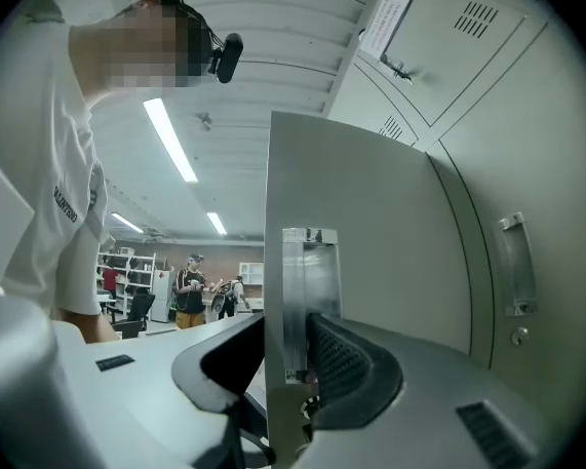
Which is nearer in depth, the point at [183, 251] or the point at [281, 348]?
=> The point at [281, 348]
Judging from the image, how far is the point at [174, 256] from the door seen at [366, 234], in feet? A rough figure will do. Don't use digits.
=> Nineteen feet
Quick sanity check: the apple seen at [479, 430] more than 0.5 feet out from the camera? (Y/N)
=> Apple not visible
